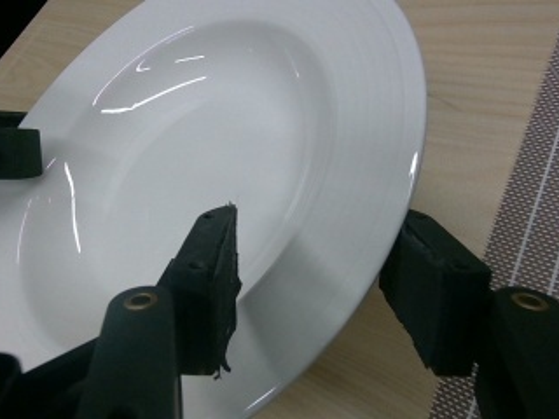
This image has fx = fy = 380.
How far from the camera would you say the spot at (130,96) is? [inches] 7.7 in.
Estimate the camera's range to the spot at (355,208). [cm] Roughly 9.1 cm.
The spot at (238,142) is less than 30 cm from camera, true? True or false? True.
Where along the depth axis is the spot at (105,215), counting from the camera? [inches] About 7.4 in from the camera.
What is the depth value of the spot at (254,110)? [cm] It's roughly 16.8 cm from the lens.
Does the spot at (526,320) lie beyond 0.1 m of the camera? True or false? False.
